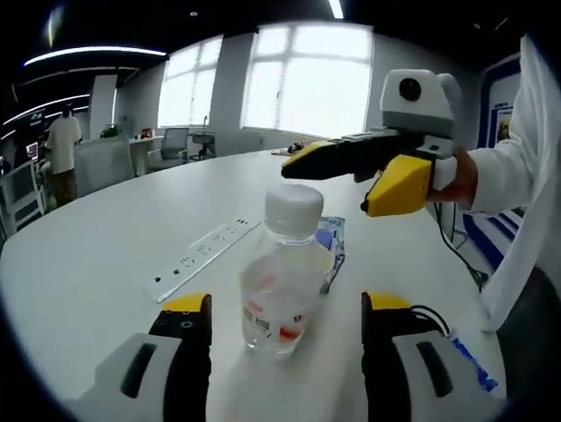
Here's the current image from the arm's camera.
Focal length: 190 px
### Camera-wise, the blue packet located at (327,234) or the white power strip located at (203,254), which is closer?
the white power strip

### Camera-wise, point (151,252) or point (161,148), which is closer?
point (151,252)

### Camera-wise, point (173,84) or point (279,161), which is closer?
point (279,161)

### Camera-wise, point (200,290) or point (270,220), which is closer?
point (270,220)

